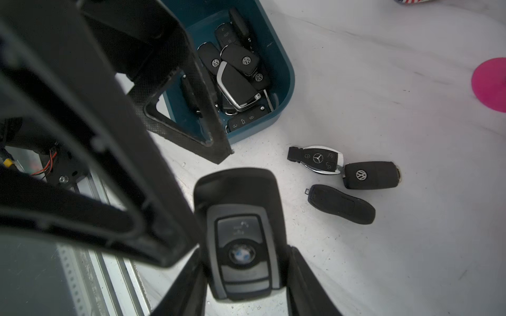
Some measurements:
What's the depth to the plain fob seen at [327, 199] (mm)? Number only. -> 239
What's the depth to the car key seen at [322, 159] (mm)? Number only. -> 247
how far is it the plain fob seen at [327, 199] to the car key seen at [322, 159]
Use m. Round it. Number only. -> 0.05
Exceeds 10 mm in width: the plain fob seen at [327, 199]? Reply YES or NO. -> YES
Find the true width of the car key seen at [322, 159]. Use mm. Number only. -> 34
